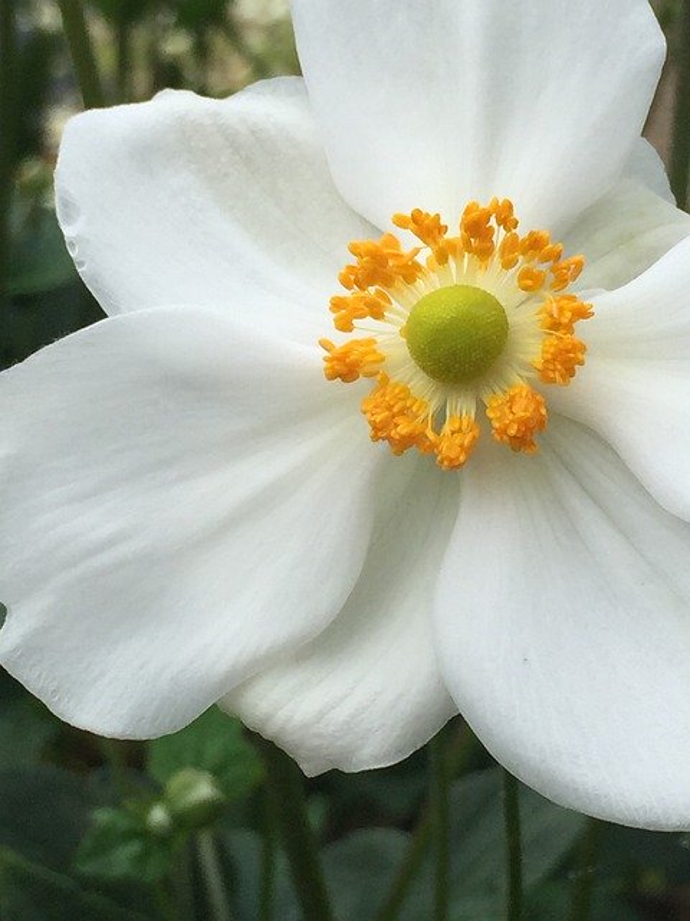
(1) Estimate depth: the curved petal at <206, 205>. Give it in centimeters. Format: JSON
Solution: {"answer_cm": 15}
